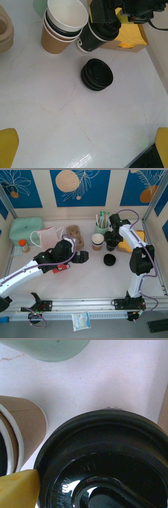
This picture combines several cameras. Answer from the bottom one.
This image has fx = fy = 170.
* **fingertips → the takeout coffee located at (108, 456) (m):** 0.019
